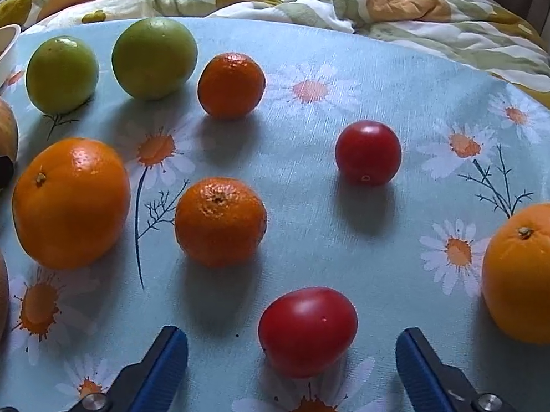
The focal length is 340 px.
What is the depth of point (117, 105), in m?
0.189
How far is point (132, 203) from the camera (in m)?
0.155
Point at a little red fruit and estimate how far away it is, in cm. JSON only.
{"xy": [308, 328], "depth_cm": 10.6}
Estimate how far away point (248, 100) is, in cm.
16.3
